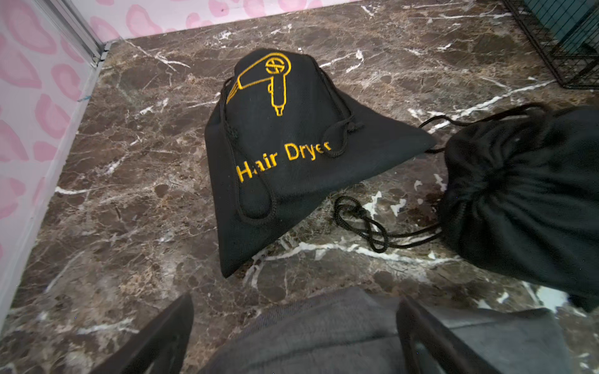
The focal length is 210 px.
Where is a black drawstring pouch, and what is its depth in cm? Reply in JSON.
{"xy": [296, 142], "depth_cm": 16.9}
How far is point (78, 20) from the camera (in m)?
0.376
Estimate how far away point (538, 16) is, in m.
0.341
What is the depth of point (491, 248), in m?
0.147
